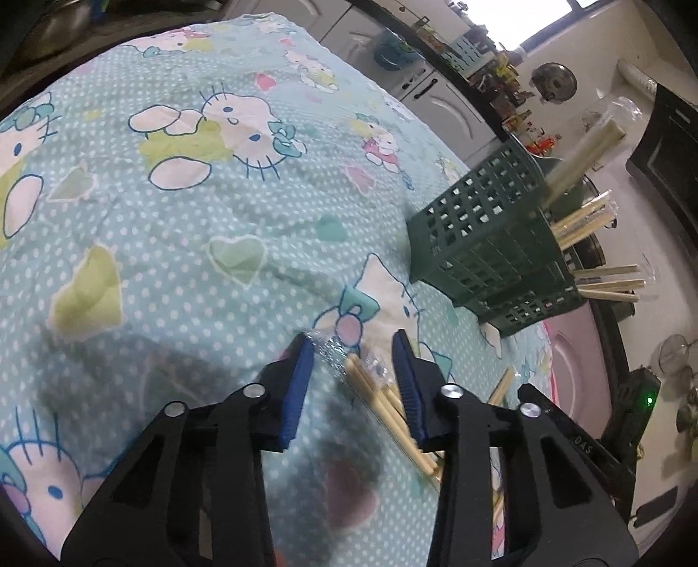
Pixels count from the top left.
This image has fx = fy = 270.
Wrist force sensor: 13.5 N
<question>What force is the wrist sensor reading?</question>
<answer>The wrist sensor is reading 13.5 N.</answer>
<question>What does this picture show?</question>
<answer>A black gripper with blue-tipped fingers is over wrapped wooden sticks on a light blue cartoon-cat tablecloth, with a dark green basket holding more sticks and a kitchen counter behind.</answer>
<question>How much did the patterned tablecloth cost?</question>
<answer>Can't tell from the photo.</answer>
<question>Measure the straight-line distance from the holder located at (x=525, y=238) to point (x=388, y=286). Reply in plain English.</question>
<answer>9.9 cm or so.</answer>
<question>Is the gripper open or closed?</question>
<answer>It's open.</answer>
